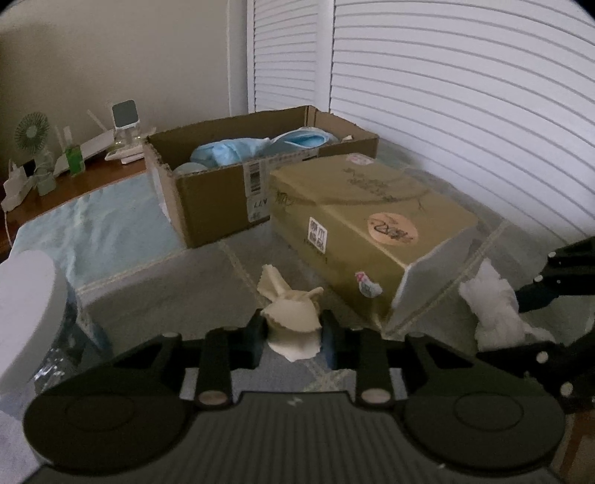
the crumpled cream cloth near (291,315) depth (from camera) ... 125 mm
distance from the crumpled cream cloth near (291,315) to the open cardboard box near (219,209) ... 125 mm
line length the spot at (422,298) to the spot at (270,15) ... 823 mm
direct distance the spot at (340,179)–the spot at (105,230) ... 242 mm
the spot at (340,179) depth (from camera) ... 189 mm
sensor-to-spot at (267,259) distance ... 216 mm
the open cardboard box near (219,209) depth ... 216 mm
